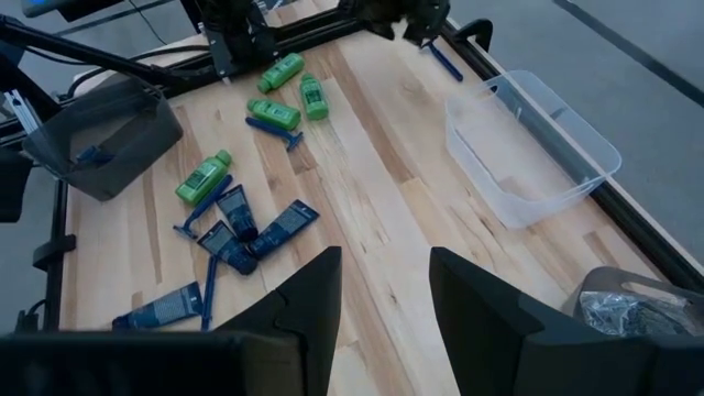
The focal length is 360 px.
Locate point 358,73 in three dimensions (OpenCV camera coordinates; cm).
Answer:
(1.0, -23.5, 66.7)

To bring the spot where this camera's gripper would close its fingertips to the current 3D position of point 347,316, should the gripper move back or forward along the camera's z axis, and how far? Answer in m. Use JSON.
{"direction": "forward", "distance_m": 0.329}

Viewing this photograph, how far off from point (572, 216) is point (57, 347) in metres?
0.545

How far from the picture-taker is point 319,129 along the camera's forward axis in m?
0.604

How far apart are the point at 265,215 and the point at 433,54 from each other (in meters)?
0.431

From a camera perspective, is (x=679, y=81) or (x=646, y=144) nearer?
(x=646, y=144)

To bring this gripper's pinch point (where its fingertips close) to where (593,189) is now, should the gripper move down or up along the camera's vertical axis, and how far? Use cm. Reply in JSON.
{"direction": "up", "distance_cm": 3.0}

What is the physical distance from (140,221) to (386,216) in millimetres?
376

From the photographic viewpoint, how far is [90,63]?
58.9 centimetres

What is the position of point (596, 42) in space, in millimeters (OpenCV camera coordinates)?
(1341, -860, 1945)

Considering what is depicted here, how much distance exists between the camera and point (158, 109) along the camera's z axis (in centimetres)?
57.0

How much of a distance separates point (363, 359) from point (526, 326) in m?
0.387

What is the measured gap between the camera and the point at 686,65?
1.774 meters

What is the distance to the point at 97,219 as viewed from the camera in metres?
0.556

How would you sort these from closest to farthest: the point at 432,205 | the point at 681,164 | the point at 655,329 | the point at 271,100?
the point at 655,329
the point at 432,205
the point at 271,100
the point at 681,164

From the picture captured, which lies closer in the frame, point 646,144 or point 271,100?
point 271,100

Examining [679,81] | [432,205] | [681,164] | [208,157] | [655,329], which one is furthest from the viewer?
[679,81]

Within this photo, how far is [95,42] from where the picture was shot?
86.14 inches

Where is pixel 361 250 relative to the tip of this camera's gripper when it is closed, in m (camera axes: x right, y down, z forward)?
(0.001, 0.050, 0.373)

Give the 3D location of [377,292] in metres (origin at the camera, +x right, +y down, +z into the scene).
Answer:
(0.032, 0.117, 0.450)

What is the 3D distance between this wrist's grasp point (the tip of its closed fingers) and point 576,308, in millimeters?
344

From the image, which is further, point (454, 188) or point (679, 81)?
point (679, 81)

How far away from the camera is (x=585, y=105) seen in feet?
5.609

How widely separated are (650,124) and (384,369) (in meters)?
1.855

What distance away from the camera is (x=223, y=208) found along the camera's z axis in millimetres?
529

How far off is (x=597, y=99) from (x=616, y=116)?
4.87 inches

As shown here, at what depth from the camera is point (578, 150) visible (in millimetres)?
481
